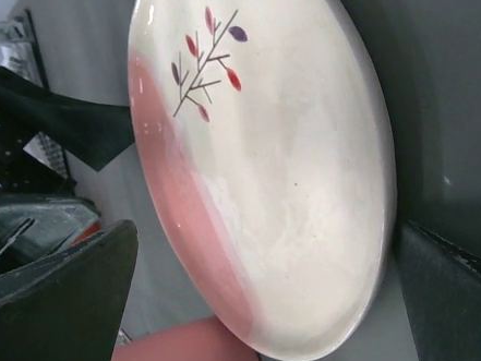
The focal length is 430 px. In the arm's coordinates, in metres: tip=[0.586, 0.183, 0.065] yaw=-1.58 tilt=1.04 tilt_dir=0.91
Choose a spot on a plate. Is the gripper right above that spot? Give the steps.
Plate: pixel (262, 122)
Where the gripper would land: (330, 205)
Gap right in the picture: about -0.044 m
Gap up in the picture: about 0.026 m
Picture right, in the arm's axes = (cos(yaw), sin(yaw)) = (cos(-1.58), sin(-1.58)) = (-0.009, -1.000)
Picture up, in the arm's axes = (-sin(yaw), cos(yaw)) = (1.000, -0.009)
Move = gap right * picture right + gap up * picture up = -0.044 * (-0.009, -1.000) + 0.026 * (1.000, -0.009) = (0.026, 0.044) m
New position = tip + move = (0.586, 0.183) + (0.026, 0.044) = (0.612, 0.227) m
Distance to move = sqrt(0.026^2 + 0.044^2) = 0.051 m
Lined up (within 0.02 m)? 0.051 >= 0.02, so no
